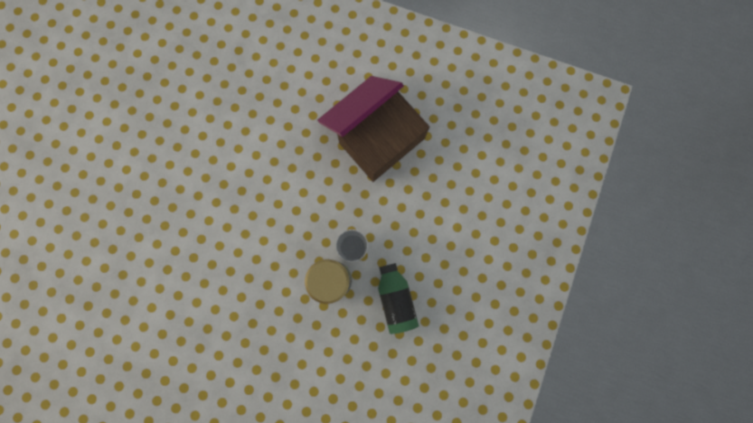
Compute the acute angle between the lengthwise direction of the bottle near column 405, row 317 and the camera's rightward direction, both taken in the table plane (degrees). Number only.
75
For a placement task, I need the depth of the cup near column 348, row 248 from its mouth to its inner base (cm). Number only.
6
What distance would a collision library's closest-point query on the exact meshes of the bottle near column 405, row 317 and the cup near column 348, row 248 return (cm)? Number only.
3
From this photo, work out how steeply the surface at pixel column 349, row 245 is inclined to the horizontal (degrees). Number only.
0
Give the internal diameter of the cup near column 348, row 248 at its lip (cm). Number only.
5
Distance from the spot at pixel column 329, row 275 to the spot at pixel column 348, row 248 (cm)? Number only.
13
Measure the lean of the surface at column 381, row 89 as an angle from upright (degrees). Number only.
36
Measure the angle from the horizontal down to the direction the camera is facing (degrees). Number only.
82
